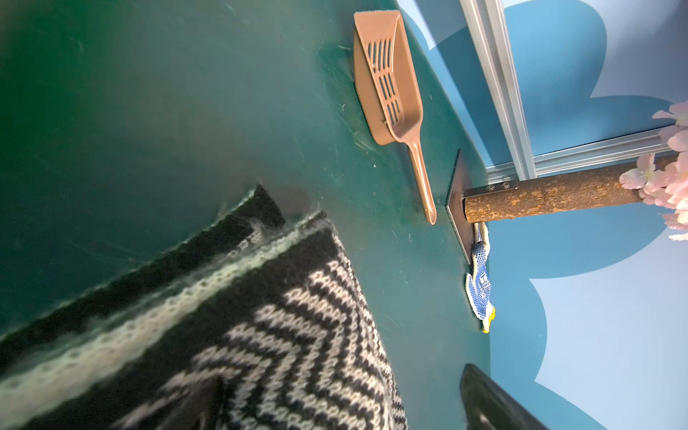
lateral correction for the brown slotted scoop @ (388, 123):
right
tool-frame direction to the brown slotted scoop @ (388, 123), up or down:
up
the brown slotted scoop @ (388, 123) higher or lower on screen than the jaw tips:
higher
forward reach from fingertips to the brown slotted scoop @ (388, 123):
154 millimeters
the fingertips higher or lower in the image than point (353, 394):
higher
